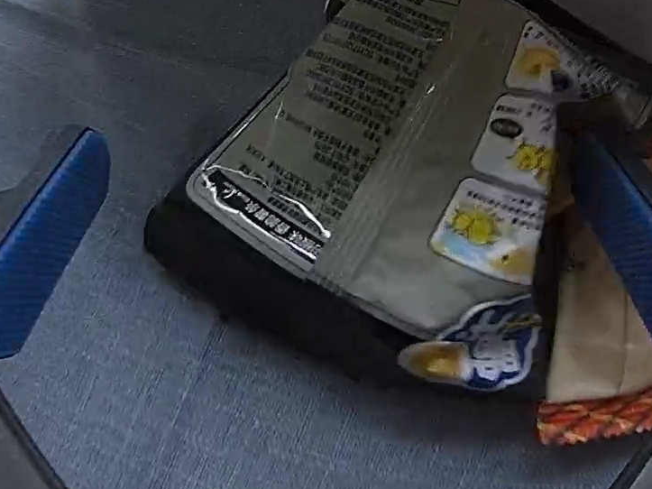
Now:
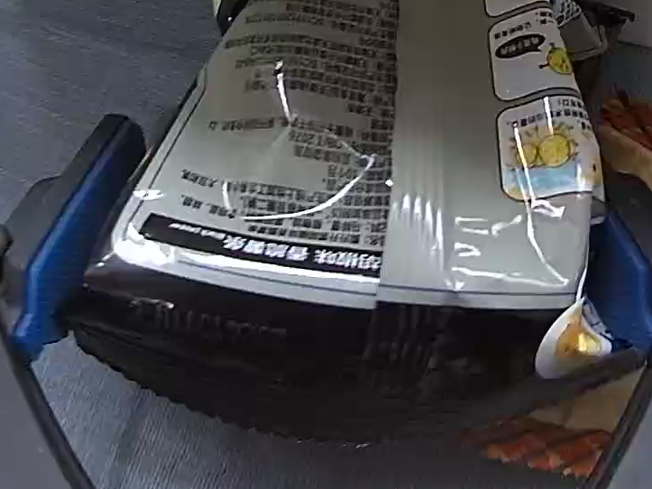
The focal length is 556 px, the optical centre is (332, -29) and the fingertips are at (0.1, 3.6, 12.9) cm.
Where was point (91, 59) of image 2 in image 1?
[159, 71]
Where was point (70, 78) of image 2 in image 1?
[140, 88]
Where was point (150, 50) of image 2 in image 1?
[214, 65]
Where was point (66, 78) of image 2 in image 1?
[136, 88]
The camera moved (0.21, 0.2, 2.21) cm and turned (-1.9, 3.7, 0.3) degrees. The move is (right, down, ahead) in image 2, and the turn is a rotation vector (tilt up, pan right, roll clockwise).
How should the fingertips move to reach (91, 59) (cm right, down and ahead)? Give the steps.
In image 1: (159, 71)
Lens distortion: too large to triangulate
Estimated depth ≈ 14.6 cm
Right of the camera ≈ -6.8 cm
Down from the camera ≈ 2.5 cm
Offset = (right, down, depth) - fingertips = (-6.8, 2.5, 14.6) - (0.1, 3.6, 12.9) = (-6.9, -1.1, 1.7) cm
Would closing now pinch that exact spot? no
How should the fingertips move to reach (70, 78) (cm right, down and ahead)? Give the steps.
In image 1: (140, 88)
Lens distortion: too large to triangulate
Estimated depth ≈ 14.2 cm
Right of the camera ≈ -7.4 cm
Down from the camera ≈ 3.0 cm
Offset = (right, down, depth) - fingertips = (-7.4, 3.0, 14.2) - (0.1, 3.6, 12.9) = (-7.5, -0.6, 1.3) cm
Would closing now pinch that exact spot? no
